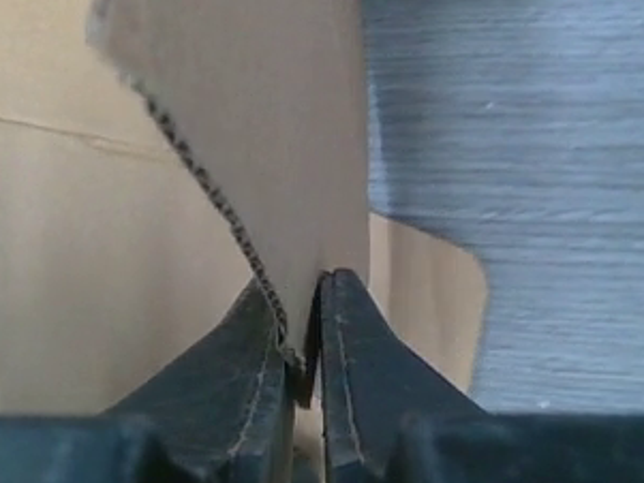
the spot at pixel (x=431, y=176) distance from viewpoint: 23.5 centimeters
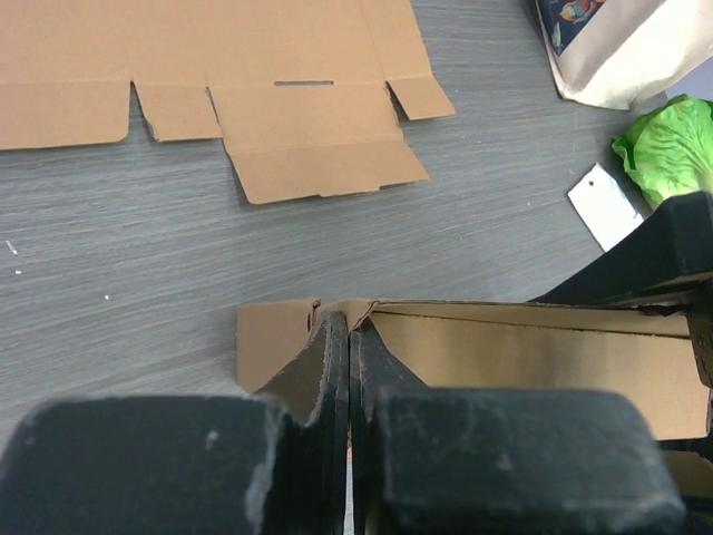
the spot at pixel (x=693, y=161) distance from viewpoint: 52.5 centimeters
